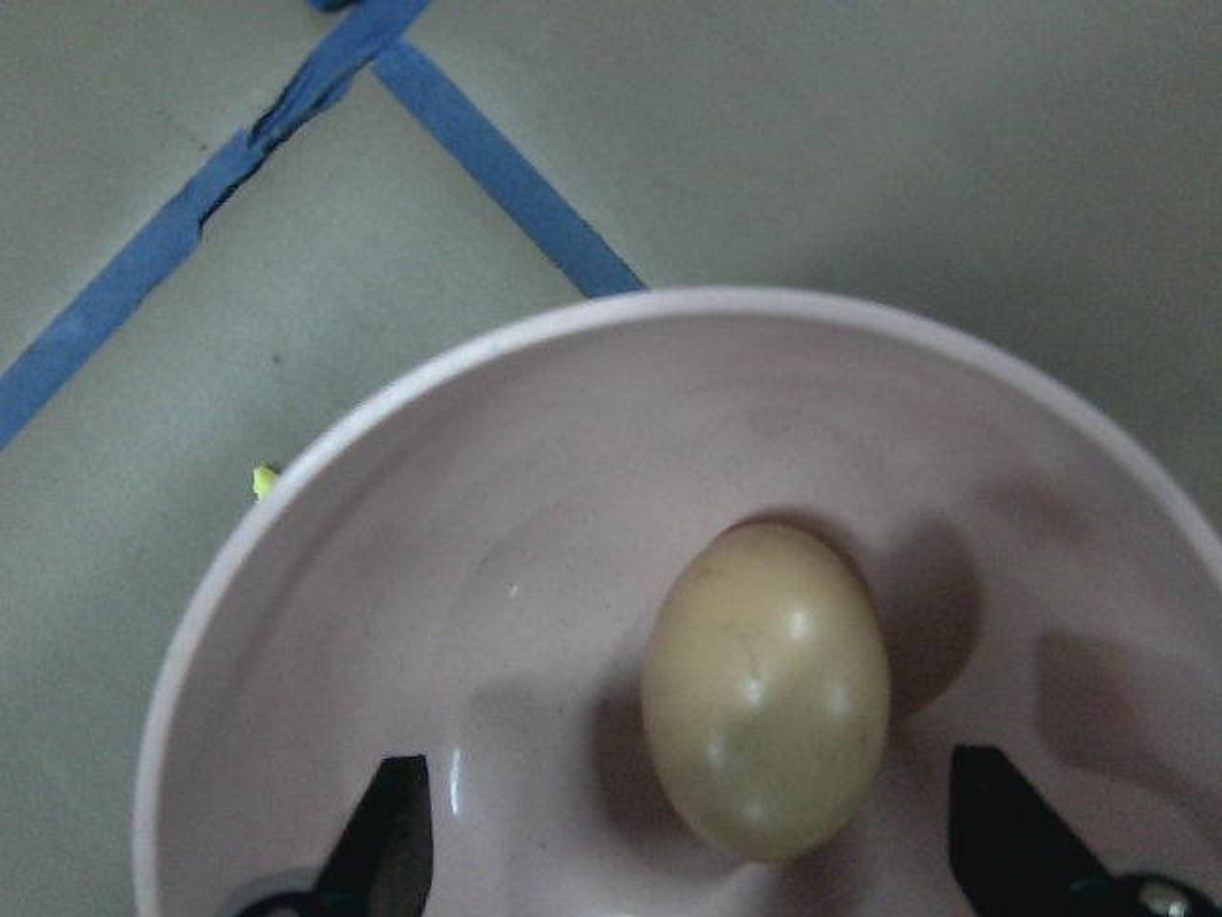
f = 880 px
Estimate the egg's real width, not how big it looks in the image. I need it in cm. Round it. 4
